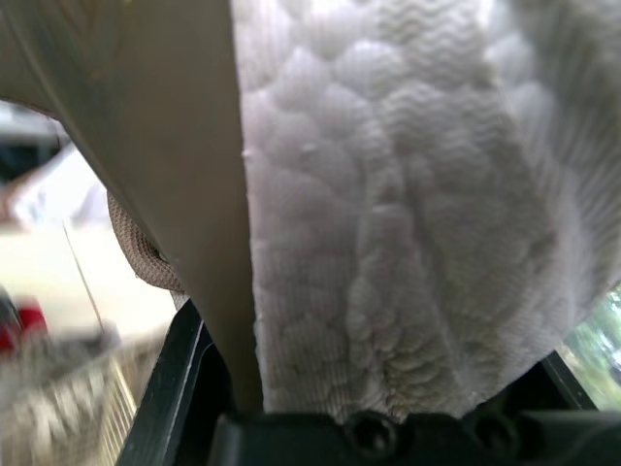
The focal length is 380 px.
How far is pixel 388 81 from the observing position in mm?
61

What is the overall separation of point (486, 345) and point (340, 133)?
0.155ft

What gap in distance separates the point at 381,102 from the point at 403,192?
0.054ft

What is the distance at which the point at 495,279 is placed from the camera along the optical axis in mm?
73

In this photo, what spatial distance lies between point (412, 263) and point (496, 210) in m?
0.018

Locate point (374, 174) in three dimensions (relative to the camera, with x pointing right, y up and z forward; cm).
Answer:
(1.1, 1.0, 6.8)

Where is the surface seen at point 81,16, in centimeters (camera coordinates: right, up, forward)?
(-4.7, 4.4, 7.5)

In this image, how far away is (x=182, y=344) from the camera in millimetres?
69

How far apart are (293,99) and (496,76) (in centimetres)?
3.3

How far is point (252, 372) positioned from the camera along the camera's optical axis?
68mm

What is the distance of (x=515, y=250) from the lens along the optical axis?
71mm

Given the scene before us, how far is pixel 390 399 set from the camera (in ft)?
0.223

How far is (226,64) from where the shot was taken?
0.066 meters

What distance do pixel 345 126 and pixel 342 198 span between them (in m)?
0.013

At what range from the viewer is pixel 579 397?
66mm

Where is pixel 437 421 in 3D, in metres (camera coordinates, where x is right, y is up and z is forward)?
(0.020, -0.030, 0.059)

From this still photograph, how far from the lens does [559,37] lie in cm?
5.8
